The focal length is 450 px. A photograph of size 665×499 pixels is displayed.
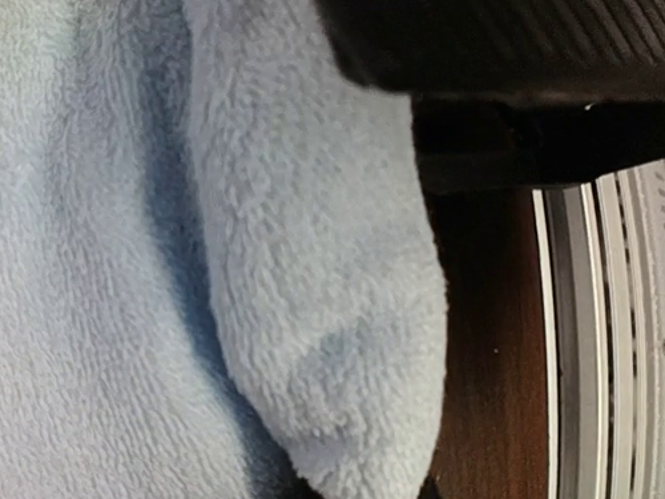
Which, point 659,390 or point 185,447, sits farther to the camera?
point 659,390

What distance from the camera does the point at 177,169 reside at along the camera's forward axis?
0.266ft

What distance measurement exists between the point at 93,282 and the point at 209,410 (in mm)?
32

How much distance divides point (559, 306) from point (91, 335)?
0.520ft

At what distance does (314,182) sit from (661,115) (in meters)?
0.087

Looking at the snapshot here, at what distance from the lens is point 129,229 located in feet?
0.255

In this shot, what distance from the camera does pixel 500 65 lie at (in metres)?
0.034

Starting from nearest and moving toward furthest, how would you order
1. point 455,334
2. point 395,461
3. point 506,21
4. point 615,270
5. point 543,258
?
point 506,21 < point 395,461 < point 455,334 < point 543,258 < point 615,270

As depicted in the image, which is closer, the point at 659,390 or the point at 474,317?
the point at 474,317

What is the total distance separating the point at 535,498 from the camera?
13.9cm

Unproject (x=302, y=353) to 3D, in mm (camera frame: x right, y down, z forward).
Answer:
(-4, 15, 65)

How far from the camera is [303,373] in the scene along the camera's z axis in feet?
0.212

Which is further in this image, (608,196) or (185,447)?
(608,196)

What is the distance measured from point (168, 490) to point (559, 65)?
9.0 cm

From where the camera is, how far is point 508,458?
134mm

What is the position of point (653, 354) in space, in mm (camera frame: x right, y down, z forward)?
(175, 59, 197)

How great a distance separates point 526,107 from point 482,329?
6.9 centimetres

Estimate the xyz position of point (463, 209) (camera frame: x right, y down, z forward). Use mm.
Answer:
(41, -13, 136)

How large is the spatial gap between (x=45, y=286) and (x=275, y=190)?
47 millimetres

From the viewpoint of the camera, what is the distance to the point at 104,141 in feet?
0.254

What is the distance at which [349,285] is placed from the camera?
65 millimetres

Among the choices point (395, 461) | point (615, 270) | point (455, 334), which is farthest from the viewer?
point (615, 270)

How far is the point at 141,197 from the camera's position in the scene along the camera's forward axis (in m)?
0.079
